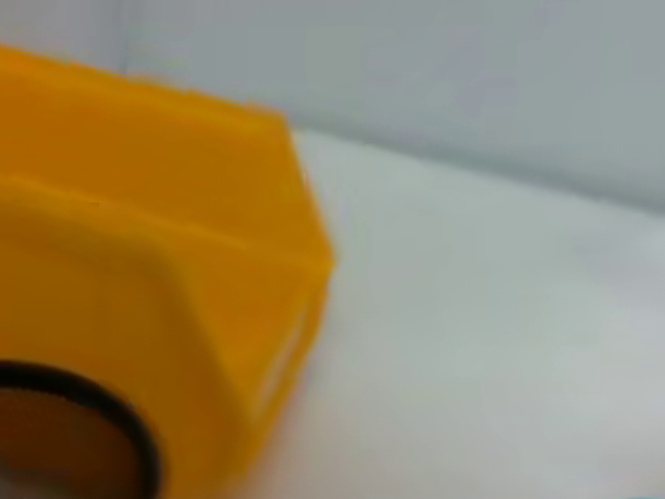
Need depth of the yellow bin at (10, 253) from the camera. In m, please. 0.369 meters.
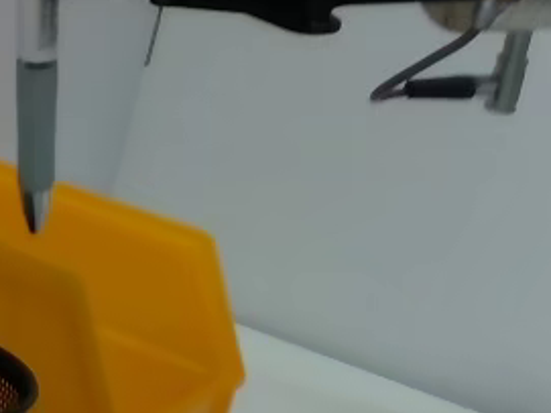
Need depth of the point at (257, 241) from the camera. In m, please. 0.908 meters.
